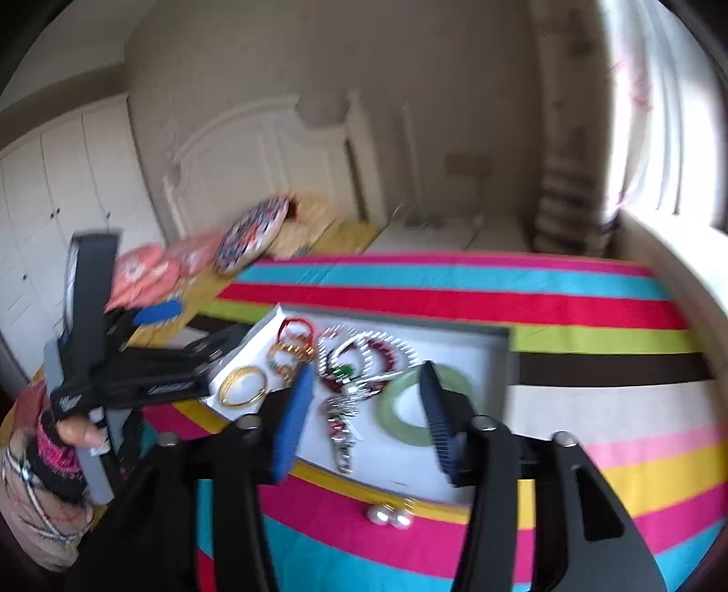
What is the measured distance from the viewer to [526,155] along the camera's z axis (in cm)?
79.4

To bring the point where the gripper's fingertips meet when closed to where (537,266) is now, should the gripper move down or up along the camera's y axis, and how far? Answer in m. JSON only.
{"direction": "up", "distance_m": 0.090}

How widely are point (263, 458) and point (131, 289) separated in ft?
4.461

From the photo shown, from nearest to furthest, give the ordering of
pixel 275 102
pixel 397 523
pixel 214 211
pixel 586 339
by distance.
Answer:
pixel 397 523, pixel 586 339, pixel 275 102, pixel 214 211

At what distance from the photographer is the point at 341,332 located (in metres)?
0.332

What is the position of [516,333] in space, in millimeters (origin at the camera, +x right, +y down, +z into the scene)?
(165, 35, 278)

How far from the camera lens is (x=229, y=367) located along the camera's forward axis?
0.297m

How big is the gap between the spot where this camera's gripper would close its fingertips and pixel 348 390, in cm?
12.5

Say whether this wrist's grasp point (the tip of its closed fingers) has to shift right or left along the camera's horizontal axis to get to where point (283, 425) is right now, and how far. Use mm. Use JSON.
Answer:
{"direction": "left", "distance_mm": 27}

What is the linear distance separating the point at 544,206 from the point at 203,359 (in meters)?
0.846

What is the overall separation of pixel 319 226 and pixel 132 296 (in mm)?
925

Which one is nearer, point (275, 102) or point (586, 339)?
point (586, 339)

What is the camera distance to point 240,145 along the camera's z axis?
1.146 metres

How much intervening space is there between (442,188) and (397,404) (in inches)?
37.74

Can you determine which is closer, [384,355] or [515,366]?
[515,366]

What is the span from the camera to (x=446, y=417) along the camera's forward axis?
0.083 meters

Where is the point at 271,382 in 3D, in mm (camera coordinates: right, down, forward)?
(-103, 89, 286)

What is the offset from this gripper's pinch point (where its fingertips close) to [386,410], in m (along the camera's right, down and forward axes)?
(0.015, 0.052, 0.087)

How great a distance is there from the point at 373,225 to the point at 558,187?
0.743 meters

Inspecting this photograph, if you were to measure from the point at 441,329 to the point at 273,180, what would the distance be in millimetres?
1221

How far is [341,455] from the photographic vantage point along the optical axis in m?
0.201

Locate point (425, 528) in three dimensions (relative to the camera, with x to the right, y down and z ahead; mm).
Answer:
(40, 154, 142)

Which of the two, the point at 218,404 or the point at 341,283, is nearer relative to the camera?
the point at 218,404

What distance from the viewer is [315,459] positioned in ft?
0.667

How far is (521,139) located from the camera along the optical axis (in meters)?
0.767

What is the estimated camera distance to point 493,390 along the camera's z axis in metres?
0.220

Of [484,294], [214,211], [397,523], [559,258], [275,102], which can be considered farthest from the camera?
[214,211]
